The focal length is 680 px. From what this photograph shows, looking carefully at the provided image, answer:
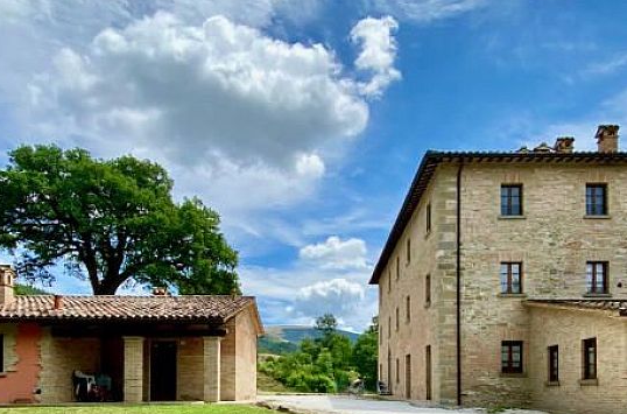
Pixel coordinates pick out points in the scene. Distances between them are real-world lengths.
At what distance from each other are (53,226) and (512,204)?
1070 inches

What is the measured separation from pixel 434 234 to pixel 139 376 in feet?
36.3

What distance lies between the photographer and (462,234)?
22619 mm

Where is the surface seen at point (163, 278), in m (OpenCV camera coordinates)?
(-8.65, 4.13, 39.59)

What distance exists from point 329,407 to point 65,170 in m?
24.8

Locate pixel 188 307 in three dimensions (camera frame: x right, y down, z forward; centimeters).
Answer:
(-453, 364, 2473)

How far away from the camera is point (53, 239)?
129 feet

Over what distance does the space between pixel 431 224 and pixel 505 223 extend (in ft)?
9.03

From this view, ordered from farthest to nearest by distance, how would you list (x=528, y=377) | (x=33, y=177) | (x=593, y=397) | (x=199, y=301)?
(x=33, y=177) → (x=199, y=301) → (x=528, y=377) → (x=593, y=397)

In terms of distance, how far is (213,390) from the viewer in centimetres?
2322

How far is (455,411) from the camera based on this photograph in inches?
784

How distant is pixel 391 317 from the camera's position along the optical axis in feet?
128

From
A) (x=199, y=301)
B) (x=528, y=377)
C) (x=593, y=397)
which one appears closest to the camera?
(x=593, y=397)

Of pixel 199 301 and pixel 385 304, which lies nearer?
pixel 199 301

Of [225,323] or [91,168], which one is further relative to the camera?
[91,168]

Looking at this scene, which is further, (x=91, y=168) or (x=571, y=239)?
(x=91, y=168)

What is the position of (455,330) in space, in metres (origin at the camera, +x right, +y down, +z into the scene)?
(4.65, 4.06, 22.10)

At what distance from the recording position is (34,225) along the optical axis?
39.2 meters

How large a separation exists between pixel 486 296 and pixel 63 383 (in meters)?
14.6

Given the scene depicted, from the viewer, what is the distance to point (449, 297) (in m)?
22.2

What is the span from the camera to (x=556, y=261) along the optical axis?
22501mm

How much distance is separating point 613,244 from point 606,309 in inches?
245

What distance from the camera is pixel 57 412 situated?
18116 mm
